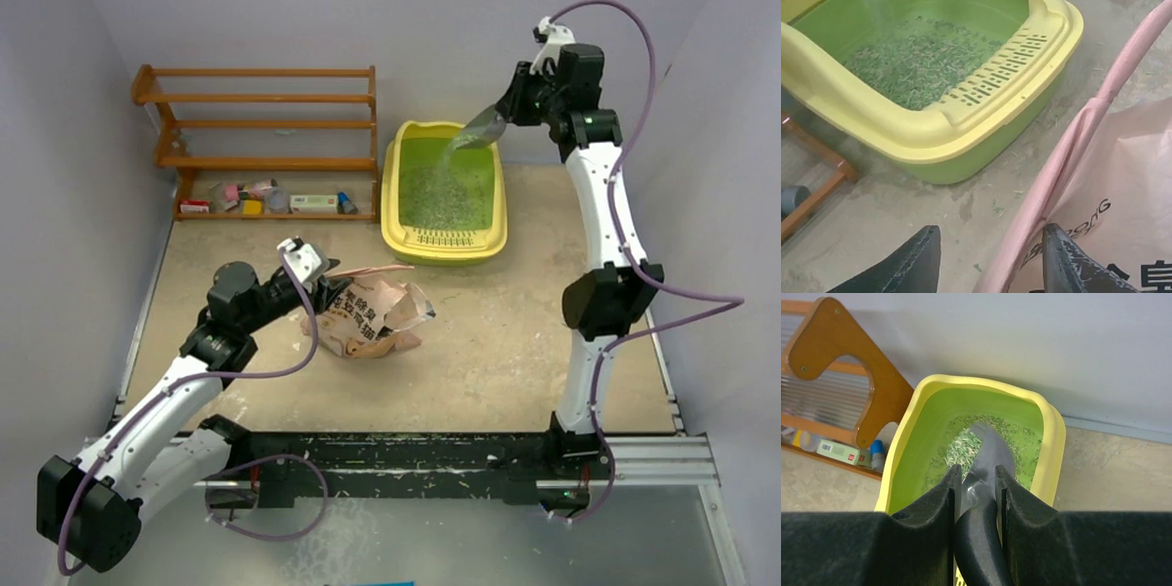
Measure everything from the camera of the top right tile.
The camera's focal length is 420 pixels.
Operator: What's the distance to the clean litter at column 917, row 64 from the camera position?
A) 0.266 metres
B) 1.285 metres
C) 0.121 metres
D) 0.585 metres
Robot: D
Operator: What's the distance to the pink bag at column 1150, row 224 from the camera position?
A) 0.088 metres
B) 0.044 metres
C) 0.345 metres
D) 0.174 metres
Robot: D
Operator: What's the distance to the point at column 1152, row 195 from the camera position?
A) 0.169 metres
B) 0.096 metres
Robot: A
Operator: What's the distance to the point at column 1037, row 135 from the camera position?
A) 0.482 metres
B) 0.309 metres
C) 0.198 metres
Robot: A
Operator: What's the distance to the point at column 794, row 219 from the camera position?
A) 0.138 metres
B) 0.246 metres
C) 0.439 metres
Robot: C
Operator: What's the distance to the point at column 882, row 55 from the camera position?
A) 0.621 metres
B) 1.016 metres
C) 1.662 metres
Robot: A
